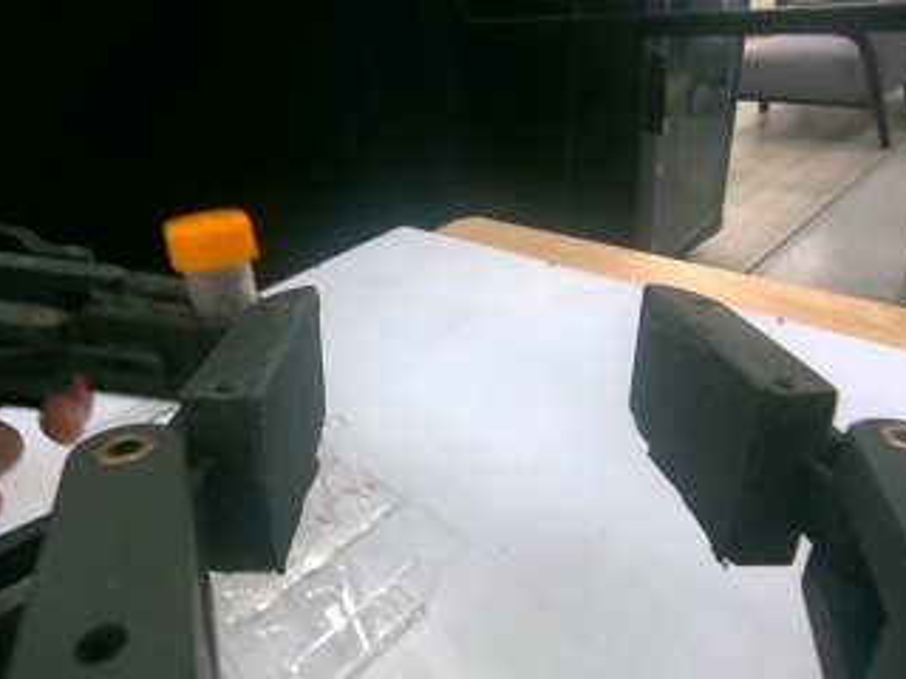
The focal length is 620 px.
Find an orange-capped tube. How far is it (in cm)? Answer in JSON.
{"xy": [208, 236], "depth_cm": 15.0}
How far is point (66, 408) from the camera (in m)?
0.184
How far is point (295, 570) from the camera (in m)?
0.217
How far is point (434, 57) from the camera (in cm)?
143.6
